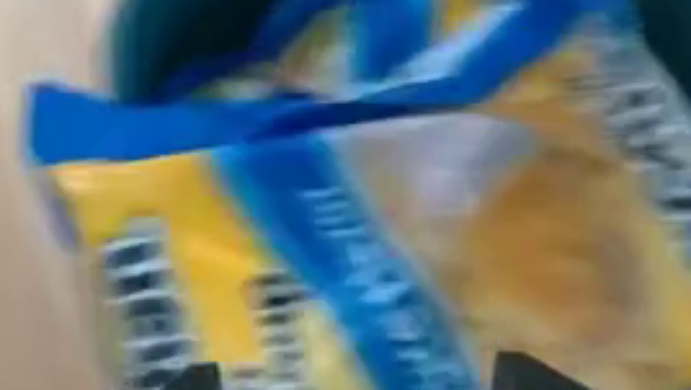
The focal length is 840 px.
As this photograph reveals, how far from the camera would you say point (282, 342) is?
15.2 centimetres

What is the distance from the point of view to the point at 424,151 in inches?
6.23

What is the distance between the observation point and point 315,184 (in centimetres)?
15.5

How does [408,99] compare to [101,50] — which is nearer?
[408,99]

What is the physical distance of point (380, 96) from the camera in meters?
0.161

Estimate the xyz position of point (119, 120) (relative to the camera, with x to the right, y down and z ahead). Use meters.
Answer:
(-0.043, -0.014, 0.157)

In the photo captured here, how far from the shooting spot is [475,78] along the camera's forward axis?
0.166 m

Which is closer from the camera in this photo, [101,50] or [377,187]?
[377,187]

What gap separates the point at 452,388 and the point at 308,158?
51 millimetres

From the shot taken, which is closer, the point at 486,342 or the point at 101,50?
the point at 486,342

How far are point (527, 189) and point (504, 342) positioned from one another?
1.18 inches

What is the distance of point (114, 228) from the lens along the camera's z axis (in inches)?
5.94

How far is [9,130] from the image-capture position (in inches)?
9.31

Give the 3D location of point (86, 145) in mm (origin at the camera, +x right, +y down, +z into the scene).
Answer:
(-49, -9, 155)

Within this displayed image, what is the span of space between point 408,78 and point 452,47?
12 millimetres

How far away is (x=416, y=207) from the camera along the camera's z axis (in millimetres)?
159

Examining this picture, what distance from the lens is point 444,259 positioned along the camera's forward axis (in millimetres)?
161

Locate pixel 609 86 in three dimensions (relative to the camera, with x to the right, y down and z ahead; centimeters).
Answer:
(5.4, -2.2, 17.9)

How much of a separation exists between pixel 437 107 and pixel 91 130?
65 mm

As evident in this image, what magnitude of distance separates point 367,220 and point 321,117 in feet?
0.070
